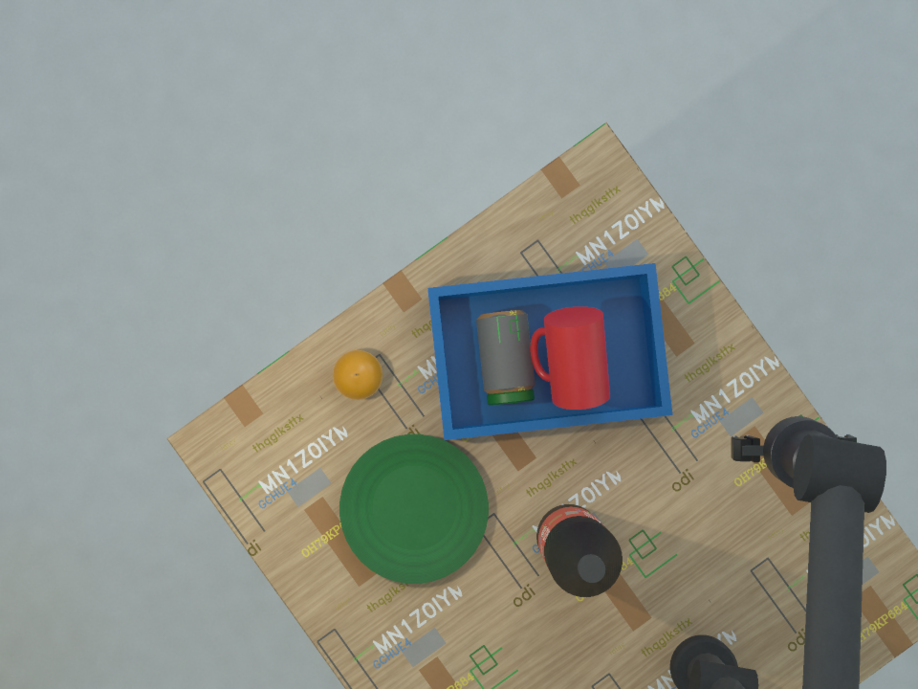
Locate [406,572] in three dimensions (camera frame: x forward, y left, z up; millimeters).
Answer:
(1775, 70, -307)

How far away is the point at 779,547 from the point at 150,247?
4.554ft

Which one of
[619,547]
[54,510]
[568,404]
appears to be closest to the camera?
[619,547]

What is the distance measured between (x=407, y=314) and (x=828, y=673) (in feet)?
2.608

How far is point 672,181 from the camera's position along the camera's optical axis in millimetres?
2589

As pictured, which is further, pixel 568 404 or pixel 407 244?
pixel 407 244

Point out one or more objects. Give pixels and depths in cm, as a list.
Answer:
- mug [574, 357]: 166.1 cm
- plate [413, 508]: 178.9 cm

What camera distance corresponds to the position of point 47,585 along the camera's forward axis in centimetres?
256.7

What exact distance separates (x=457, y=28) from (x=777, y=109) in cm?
65.0

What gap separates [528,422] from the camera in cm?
172.1

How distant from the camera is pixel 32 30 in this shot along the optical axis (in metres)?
2.596

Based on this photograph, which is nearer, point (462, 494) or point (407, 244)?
point (462, 494)

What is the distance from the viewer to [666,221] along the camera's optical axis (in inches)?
71.00

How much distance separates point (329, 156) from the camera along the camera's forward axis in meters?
2.590

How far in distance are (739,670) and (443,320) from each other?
594 millimetres

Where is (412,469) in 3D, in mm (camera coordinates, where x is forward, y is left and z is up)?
(1790, 63, -169)

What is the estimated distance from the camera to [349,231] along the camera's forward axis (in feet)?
8.484

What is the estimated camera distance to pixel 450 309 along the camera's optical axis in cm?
179.7
